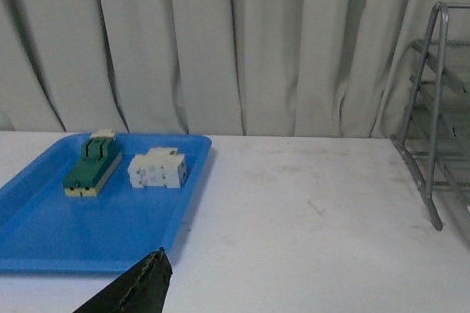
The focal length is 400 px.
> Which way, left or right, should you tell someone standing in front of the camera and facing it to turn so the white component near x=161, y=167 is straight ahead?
right
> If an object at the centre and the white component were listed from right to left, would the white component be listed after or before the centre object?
after
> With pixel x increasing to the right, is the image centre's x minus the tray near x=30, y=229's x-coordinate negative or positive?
positive
